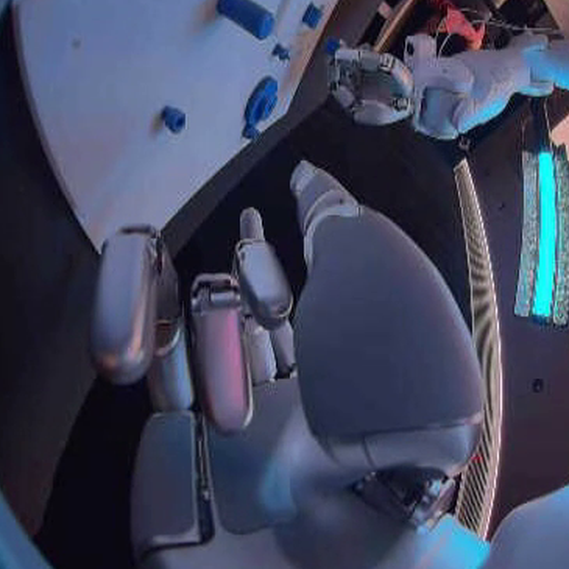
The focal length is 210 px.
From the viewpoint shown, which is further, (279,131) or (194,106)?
(279,131)

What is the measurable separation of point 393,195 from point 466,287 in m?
0.861

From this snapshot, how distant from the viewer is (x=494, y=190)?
1227 millimetres

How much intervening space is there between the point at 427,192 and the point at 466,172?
0.990 metres

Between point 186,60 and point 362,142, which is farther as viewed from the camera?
point 362,142

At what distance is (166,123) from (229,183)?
278mm

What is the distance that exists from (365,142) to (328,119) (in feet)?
0.992

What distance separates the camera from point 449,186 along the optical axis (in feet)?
5.347

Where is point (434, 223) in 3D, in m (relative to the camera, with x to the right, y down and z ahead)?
(1.121, -0.346, 1.295)

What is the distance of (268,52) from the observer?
183mm

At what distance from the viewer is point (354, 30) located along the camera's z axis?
0.356 metres

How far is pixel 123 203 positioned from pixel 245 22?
13.6 cm

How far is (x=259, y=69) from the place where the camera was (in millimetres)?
195

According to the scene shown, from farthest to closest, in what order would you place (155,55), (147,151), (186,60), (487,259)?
(487,259), (147,151), (186,60), (155,55)

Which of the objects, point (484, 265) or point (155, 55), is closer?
point (155, 55)

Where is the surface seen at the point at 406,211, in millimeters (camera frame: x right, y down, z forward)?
(798, -376, 1197)

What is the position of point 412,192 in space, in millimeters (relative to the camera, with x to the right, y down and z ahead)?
(934, -529, 1293)

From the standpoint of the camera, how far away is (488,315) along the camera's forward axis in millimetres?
1000

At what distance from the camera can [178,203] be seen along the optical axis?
0.765 ft

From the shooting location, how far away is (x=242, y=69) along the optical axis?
0.546 feet

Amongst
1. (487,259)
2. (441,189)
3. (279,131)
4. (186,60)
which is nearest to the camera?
(186,60)

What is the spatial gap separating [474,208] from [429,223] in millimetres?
786

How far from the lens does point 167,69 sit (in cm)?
9.2
